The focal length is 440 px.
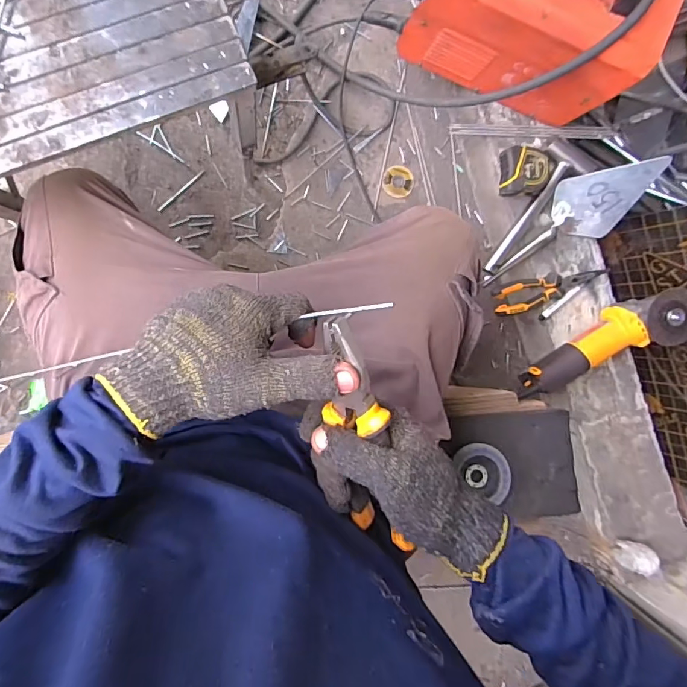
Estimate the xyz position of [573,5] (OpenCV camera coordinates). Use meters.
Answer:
(0.302, -0.454, 0.584)

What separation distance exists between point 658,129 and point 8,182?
146.6 cm

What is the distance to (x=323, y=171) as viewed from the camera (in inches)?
32.75

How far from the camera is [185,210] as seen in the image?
0.786 metres

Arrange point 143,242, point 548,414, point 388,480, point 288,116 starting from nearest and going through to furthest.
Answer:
1. point 388,480
2. point 143,242
3. point 548,414
4. point 288,116

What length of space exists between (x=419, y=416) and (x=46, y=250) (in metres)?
0.435

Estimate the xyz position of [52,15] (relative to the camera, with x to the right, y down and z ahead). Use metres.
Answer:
(-0.285, -0.321, 0.375)

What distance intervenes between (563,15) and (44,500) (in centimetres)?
78.3

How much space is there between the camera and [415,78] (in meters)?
0.845

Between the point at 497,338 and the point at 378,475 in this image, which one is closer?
the point at 378,475

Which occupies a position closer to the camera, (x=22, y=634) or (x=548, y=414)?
(x=22, y=634)

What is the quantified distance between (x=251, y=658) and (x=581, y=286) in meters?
0.832

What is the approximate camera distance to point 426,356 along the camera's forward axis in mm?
491

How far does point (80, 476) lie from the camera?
25.6 cm

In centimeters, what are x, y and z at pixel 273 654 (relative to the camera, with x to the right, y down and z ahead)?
(-3.4, 13.9, 21.5)

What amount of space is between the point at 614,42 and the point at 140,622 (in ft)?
2.629

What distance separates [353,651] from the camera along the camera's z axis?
0.245 m

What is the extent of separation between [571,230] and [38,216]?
0.831 m

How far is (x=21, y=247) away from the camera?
458 millimetres

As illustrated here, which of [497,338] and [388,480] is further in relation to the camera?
[497,338]

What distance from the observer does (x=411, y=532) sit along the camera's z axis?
0.311 metres

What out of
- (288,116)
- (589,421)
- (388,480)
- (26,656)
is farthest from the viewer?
(589,421)

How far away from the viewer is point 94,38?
1.267 ft
